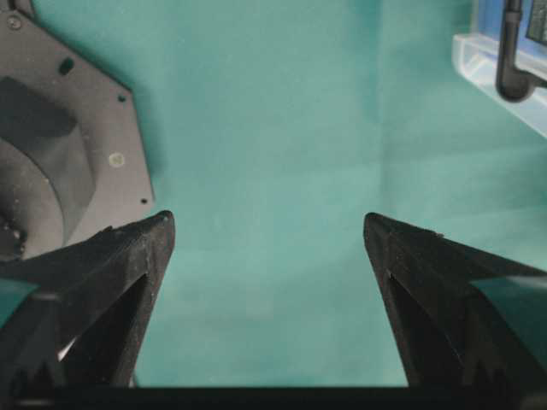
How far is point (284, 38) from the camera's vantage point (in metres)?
0.38

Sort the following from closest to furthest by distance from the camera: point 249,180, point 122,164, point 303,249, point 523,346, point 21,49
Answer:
point 523,346 < point 21,49 < point 122,164 < point 249,180 < point 303,249

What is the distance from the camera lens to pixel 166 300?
0.48 metres

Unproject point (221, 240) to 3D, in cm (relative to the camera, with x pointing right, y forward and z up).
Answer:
(-3.5, 45.1, -3.3)

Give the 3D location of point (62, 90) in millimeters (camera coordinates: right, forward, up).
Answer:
(-138, 372, 75)

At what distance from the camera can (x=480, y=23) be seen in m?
0.38

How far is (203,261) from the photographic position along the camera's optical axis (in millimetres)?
460

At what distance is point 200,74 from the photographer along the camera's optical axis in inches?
15.08

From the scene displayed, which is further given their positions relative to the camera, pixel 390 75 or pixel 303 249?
pixel 303 249

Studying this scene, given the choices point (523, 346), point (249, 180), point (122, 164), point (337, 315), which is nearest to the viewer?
point (523, 346)

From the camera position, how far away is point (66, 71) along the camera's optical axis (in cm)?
36.1

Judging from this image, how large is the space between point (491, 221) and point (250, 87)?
240mm

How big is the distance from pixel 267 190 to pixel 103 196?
0.413ft

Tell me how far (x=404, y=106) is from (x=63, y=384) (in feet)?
1.18

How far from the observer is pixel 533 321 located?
0.09 meters

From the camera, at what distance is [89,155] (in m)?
0.40

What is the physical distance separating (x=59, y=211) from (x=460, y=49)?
0.968 feet

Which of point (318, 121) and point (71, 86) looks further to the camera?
point (318, 121)

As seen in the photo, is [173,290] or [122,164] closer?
[122,164]

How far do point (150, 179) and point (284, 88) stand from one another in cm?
12.0

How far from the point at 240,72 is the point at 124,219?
142 millimetres

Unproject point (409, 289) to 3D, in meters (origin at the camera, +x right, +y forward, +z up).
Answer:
(0.033, 0.125, -0.021)

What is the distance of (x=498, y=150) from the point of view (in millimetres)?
436
